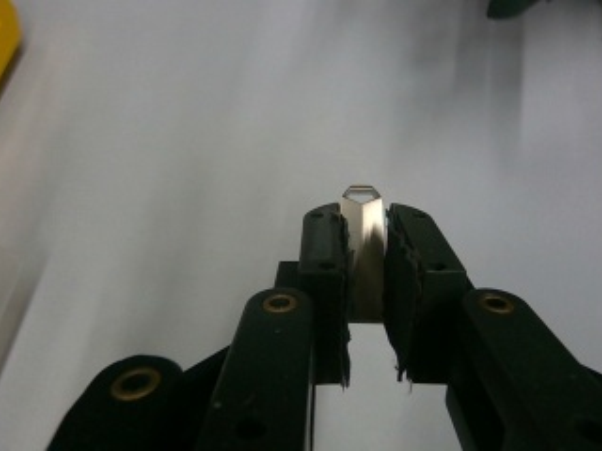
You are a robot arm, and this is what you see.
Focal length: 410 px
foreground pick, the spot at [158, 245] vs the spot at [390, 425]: The spot at [390, 425]
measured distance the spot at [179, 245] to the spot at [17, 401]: 3.7 inches
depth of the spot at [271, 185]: 8.4 inches
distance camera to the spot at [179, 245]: 8.0 inches
